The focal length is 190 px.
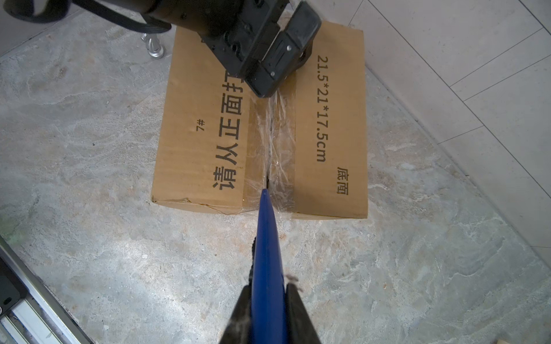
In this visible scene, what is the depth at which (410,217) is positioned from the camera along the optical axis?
41.8 centimetres

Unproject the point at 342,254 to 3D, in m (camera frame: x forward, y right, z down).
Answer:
(0.374, 0.128, 0.151)

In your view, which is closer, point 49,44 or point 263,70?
point 263,70

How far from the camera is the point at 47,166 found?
12.17 inches

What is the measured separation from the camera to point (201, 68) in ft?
0.66

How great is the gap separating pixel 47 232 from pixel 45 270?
5.6cm

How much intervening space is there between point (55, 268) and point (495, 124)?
0.80m

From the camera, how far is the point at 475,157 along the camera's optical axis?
1.495 feet

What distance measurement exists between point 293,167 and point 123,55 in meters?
0.41

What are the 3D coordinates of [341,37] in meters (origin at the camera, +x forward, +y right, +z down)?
(0.242, 0.075, -0.146)

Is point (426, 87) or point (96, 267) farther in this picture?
point (426, 87)

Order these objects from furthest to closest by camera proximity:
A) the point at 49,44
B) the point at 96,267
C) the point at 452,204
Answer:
the point at 452,204
the point at 49,44
the point at 96,267

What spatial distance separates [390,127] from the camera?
1.494 feet

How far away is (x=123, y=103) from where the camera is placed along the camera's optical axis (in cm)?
35.5

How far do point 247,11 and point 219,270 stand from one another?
33.2 cm

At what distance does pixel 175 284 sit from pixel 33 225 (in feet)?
0.80

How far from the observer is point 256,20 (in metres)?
0.14

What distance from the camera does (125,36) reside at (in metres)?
0.38

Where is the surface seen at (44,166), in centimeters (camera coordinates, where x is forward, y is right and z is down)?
(30.8, -39.1, -1.0)

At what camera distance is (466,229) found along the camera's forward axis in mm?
439

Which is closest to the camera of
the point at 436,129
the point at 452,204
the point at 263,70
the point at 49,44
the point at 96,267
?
the point at 263,70

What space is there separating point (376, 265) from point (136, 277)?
17.07 inches

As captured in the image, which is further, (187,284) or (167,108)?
(187,284)
